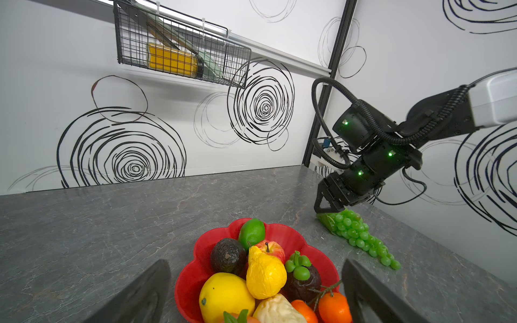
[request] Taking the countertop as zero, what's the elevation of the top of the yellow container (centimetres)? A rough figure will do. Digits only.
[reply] 33
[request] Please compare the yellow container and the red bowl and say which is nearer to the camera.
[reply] red bowl
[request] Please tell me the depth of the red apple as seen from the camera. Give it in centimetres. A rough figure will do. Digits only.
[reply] 31
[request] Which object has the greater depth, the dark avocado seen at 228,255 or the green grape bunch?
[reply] green grape bunch
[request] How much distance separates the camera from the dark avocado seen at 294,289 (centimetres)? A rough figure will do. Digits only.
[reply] 28
